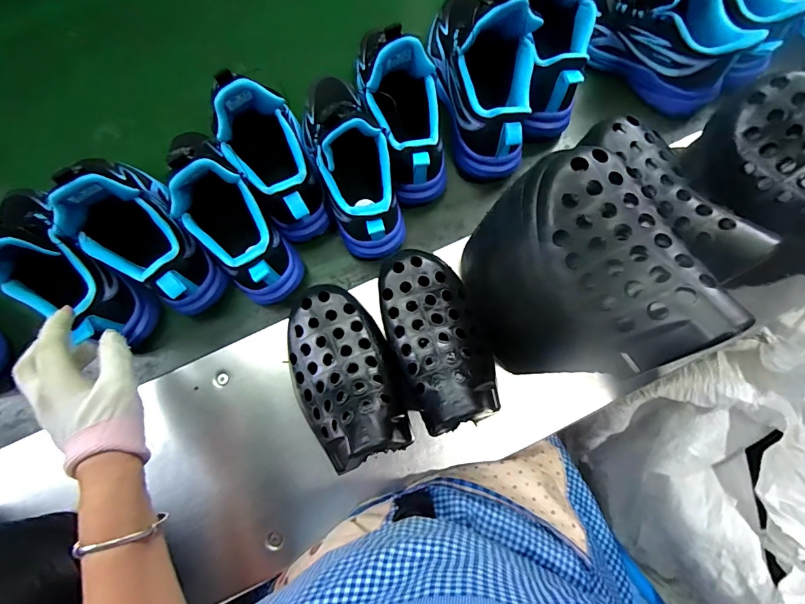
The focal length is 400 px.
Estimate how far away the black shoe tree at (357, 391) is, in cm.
30.5
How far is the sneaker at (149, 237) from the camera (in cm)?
40.7
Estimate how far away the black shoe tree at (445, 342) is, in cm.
30.6
